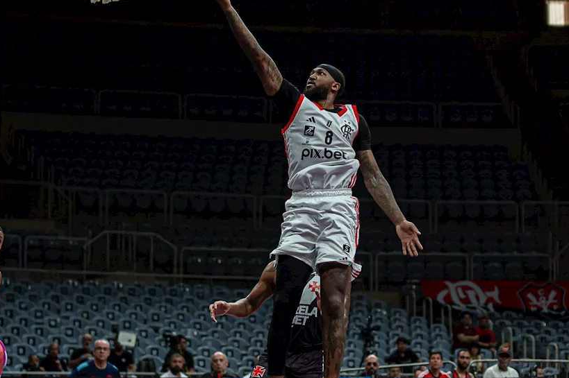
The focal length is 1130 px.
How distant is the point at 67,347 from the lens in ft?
59.5

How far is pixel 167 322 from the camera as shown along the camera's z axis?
778 inches

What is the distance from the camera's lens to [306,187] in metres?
6.45

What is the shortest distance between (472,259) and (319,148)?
18065 mm

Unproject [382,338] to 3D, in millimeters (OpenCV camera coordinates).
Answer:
(1780, 2727, 20405)

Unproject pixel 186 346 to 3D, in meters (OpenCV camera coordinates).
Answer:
(-1.57, 2.52, 17.97)

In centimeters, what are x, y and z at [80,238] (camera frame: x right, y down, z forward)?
(-379, 93, 2100)

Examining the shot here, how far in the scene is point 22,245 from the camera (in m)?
21.2

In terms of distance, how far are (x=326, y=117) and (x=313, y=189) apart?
421mm

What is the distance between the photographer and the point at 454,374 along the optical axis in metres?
16.3

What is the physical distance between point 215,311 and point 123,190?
53.4ft

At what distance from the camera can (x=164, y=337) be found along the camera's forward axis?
18666 millimetres

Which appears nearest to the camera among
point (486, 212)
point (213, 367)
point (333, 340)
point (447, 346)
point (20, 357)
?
point (333, 340)

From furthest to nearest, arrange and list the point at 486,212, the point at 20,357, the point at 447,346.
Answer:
the point at 486,212, the point at 447,346, the point at 20,357

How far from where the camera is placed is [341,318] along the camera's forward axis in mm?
6231

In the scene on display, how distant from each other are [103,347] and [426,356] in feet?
25.1

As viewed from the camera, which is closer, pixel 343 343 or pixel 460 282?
pixel 343 343

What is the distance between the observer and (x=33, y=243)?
21.7m

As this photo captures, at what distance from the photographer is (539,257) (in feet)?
81.4

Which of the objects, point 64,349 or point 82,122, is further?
point 82,122

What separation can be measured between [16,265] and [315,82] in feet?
53.4

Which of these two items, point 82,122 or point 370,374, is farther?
point 82,122

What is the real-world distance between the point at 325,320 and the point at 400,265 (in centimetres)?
1834
